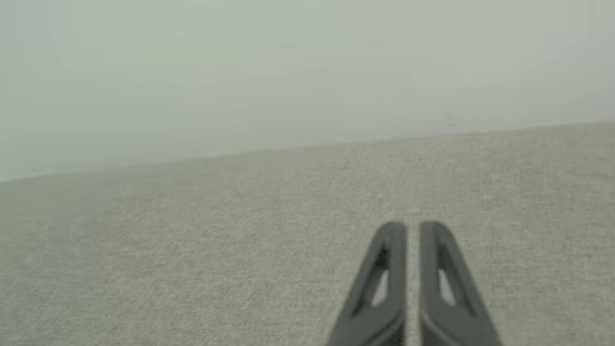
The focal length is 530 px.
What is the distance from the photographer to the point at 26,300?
14.72 inches

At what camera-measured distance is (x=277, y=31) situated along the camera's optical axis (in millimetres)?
622

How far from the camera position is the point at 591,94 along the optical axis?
20.88 inches

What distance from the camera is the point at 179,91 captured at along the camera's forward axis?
70.9cm

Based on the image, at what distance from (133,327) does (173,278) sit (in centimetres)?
4.0

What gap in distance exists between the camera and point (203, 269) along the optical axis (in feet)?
1.127

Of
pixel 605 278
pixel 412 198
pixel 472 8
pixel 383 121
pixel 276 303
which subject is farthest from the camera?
pixel 383 121

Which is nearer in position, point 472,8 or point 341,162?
point 341,162

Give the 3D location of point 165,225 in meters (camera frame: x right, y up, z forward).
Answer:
(-0.103, -0.040, 0.416)

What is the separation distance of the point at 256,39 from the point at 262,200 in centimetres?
28.6

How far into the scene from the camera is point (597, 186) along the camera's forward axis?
307 millimetres

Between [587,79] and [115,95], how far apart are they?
586 millimetres

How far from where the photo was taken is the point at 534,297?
0.238 m

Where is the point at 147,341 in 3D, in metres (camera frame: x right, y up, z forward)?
(-0.084, -0.090, 0.297)

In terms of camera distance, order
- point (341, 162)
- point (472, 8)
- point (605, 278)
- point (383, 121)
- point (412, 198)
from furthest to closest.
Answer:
point (383, 121) > point (472, 8) > point (341, 162) > point (412, 198) > point (605, 278)

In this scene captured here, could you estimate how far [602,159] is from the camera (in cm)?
33.5

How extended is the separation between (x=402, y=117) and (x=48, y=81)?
0.481 m

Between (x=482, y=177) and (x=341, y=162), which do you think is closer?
(x=482, y=177)

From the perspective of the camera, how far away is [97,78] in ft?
2.448

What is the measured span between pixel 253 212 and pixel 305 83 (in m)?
0.282

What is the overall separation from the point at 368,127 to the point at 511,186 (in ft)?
1.046

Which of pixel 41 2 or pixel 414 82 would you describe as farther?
pixel 41 2

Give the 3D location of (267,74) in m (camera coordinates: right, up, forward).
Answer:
(-0.044, 0.116, 0.652)
